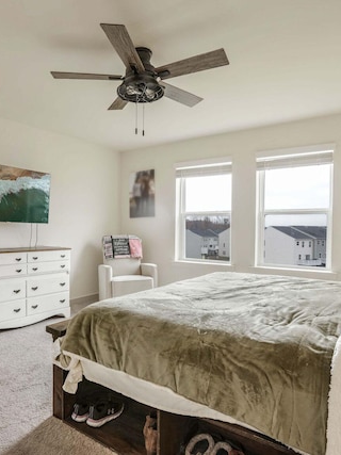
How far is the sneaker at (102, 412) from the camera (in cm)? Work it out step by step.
Edges: (85, 421), (124, 405)
Actual size across the line of sight ≈ 25.6 cm
Size in the image = sqrt((124 - 85)^2 + (421 - 405)^2) = 42 px
Focal length ≈ 310 px
Distance = focal length * actual size / size in the image = 310 * 25.6 / 42 = 189.0 cm
